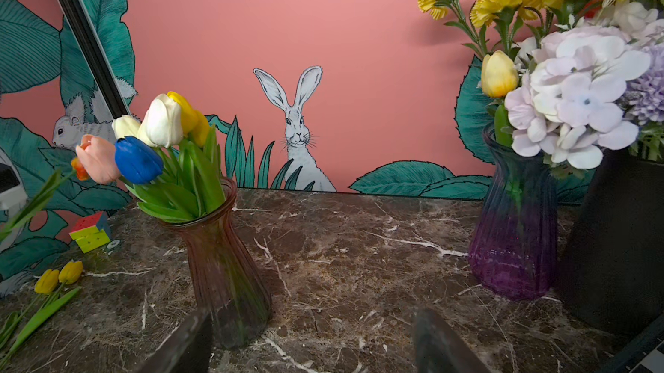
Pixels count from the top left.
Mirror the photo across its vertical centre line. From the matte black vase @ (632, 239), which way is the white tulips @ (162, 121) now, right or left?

right

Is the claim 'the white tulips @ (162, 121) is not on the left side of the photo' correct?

no

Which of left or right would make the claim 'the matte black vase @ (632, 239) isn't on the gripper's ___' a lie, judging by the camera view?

right

